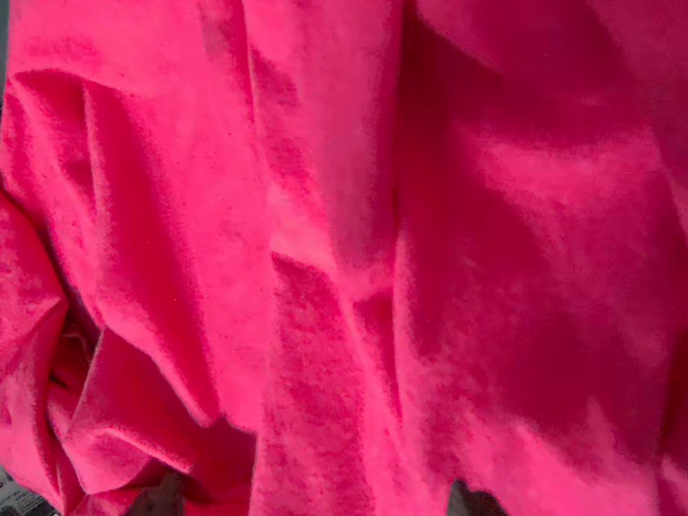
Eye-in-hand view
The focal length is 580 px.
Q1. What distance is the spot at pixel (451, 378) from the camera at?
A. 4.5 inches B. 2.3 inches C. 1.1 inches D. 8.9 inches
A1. A

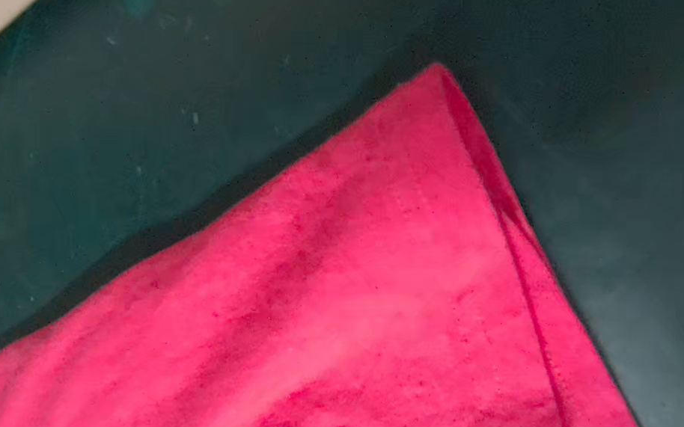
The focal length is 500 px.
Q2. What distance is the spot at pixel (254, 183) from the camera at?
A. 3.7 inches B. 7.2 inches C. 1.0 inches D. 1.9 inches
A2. B

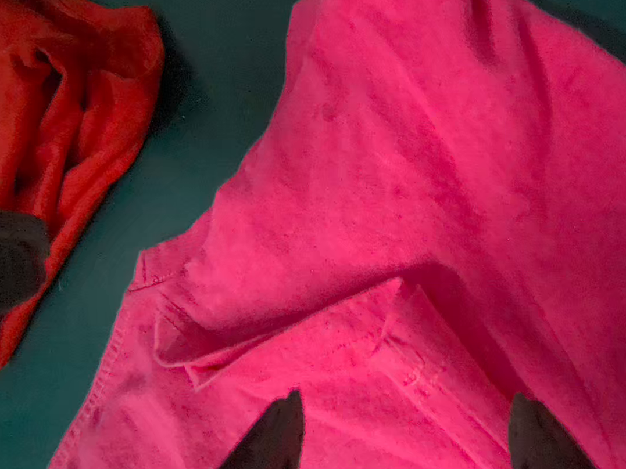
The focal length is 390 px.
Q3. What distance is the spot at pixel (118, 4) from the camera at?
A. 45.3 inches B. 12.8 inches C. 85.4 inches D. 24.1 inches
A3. B

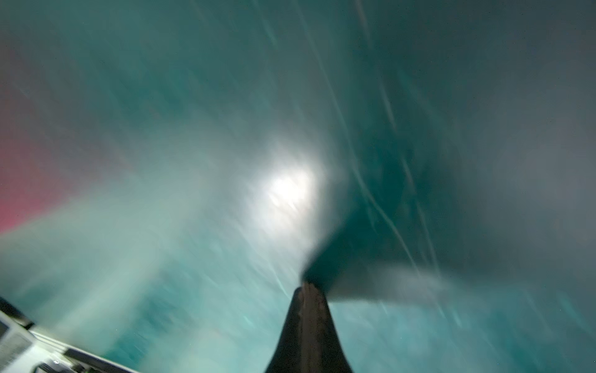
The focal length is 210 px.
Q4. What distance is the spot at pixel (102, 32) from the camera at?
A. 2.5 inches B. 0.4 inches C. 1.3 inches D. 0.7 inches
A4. A

